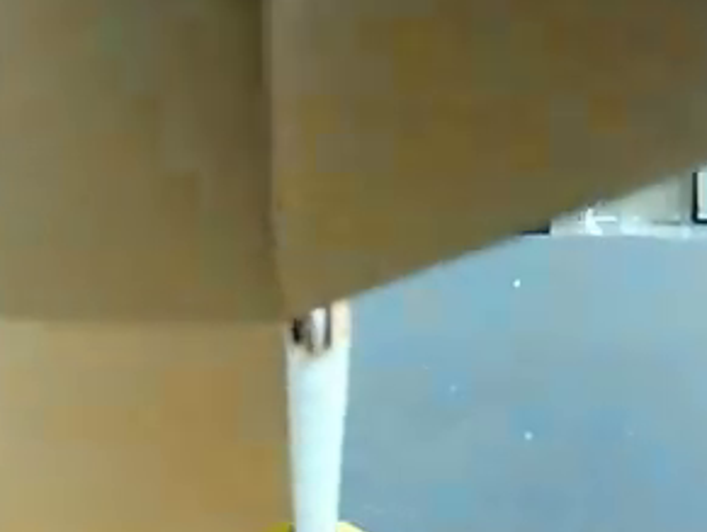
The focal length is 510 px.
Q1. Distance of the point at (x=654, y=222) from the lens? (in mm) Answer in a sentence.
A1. The point at (x=654, y=222) has a depth from the camera of 2778mm.

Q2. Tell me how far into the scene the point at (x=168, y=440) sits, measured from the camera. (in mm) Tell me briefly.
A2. The point at (x=168, y=440) appears at a camera distance of 108mm.

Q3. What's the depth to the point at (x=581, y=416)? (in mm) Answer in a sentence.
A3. Judging by eye, the point at (x=581, y=416) is 252mm from the camera.

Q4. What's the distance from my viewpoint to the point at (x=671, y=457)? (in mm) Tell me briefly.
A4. The point at (x=671, y=457) lies at roughly 206mm from the camera.

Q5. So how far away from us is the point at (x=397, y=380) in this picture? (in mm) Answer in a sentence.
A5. The picture puts the point at (x=397, y=380) at a depth of 316mm.

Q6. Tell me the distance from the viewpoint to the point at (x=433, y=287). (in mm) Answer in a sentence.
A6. From the viewpoint of this photo, the point at (x=433, y=287) is 450mm away.

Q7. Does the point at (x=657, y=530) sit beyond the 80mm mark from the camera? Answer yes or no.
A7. yes

